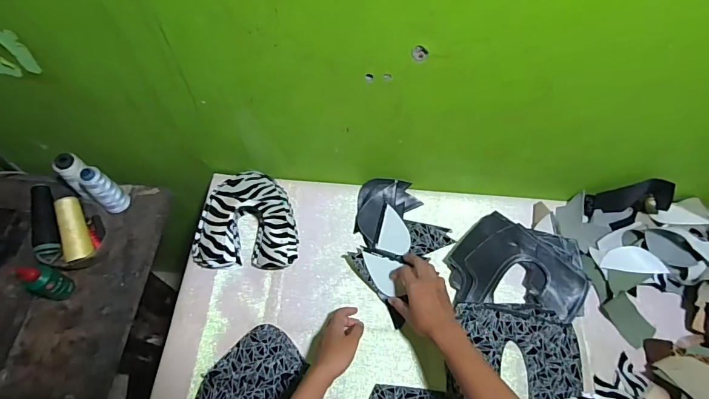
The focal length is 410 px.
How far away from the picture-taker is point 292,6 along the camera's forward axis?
483mm

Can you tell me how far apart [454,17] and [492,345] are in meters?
0.500

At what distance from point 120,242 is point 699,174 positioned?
3.419 ft

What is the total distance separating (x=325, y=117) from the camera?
0.654 m

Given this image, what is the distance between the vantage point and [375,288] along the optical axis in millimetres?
708

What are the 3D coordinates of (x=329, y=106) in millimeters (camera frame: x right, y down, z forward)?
(-38, -143, 630)

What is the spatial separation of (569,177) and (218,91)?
615 mm

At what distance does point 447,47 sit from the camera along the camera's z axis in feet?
1.646

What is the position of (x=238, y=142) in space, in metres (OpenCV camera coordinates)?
(-0.211, -0.104, 0.745)

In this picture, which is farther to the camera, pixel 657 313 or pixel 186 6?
pixel 657 313

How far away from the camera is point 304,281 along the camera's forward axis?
0.732m

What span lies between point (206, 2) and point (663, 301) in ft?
2.858

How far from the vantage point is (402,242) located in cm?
74.3

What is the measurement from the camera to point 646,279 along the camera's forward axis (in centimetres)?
70.6

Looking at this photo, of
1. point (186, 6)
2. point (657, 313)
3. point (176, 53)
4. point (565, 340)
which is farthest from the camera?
point (657, 313)

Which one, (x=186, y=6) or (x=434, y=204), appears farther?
(x=434, y=204)

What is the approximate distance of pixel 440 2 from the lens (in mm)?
451

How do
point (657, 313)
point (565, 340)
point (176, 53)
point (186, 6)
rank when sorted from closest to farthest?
point (186, 6), point (176, 53), point (565, 340), point (657, 313)

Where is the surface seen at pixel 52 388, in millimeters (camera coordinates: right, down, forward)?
(-489, 306, 662)

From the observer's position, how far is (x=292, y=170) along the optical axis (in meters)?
0.802

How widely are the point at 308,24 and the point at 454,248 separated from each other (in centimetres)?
45.2

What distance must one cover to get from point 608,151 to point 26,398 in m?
1.050
